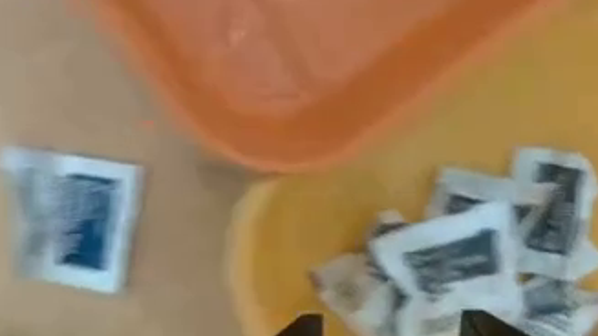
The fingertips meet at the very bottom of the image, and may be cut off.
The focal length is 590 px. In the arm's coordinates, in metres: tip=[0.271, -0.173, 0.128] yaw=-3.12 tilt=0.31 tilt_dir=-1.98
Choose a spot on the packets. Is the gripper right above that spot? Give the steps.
Packets: pixel (463, 260)
Spot straight below the gripper: (317, 256)
Error right in the image ≈ 0.052 m
Error up in the image ≈ 0.001 m
Image right, in the arm's axes = (cos(yaw), sin(yaw)) = (cos(-3.12), sin(-3.12)) = (-1.000, -0.022)
Image up, in the arm's axes = (-sin(yaw), cos(yaw)) = (0.022, -1.000)
Move = error right * image right + error up * image up = 0.052 * (-1.000, -0.022) + 0.001 * (0.022, -1.000) = (-0.052, -0.002) m
Goal = tip + move = (0.271, -0.173) + (-0.052, -0.002) = (0.219, -0.175) m
Distance to move = sqrt((-0.052)^2 + (-0.002)^2) = 0.052 m
Lined up (within 0.02 m)? 0.052 >= 0.02, so no
